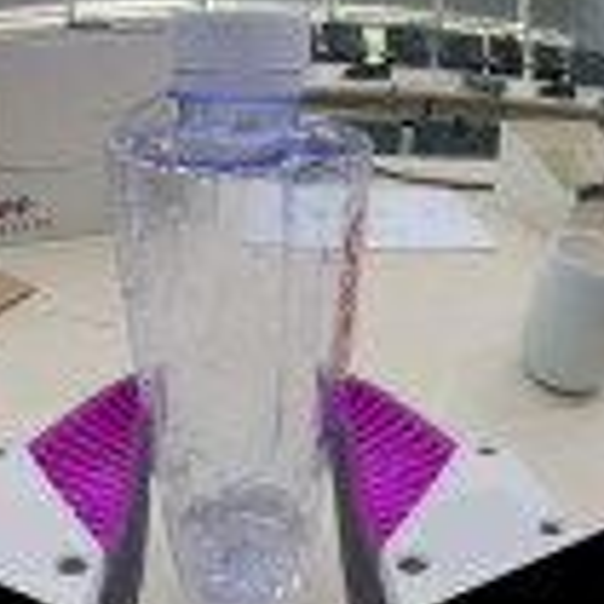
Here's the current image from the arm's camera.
* **camera-to-spot at pixel (x=520, y=94) distance:** 1905 mm
* **depth to the pale table @ (x=463, y=405):** 333 mm
* **pixel of the white cup:** (x=589, y=307)
